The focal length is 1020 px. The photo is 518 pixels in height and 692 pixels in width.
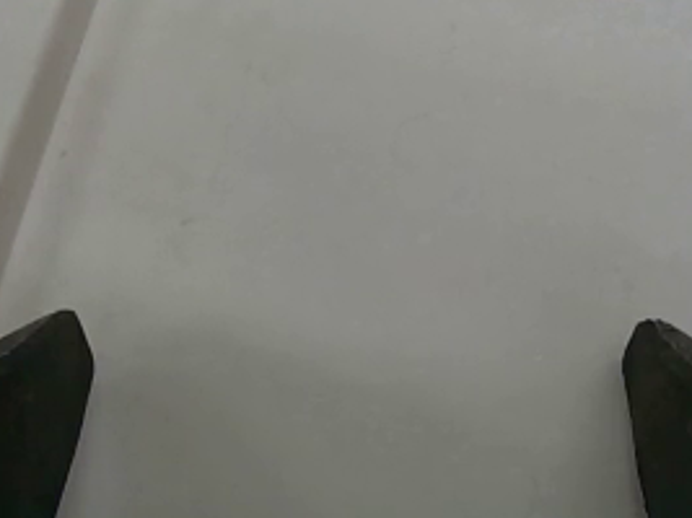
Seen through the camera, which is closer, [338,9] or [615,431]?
[615,431]

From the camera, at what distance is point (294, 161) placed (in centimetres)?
16.1

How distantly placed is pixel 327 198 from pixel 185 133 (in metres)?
0.03

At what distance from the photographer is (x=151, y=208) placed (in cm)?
16.0

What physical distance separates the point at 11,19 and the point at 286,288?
2.51 inches

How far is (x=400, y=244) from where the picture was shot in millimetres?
156

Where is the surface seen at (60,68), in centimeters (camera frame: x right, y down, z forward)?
(-4.6, -3.1, 16.7)

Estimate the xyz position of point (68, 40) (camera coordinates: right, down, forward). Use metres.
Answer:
(-0.045, -0.036, 0.168)

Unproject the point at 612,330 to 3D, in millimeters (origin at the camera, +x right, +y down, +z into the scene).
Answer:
(40, 11, 150)

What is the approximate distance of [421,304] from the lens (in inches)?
6.05

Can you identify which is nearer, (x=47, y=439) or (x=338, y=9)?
(x=47, y=439)

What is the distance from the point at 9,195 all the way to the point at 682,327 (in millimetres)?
105

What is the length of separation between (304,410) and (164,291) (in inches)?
1.11

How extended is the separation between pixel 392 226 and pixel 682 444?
56 millimetres

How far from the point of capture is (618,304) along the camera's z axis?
15.1 cm

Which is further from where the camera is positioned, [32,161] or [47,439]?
[32,161]

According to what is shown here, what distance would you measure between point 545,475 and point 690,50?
0.07 metres

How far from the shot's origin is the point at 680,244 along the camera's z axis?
6.02 inches

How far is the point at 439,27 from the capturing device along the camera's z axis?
0.544ft

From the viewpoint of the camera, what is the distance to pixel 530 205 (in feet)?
0.51

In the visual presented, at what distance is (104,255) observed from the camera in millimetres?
159
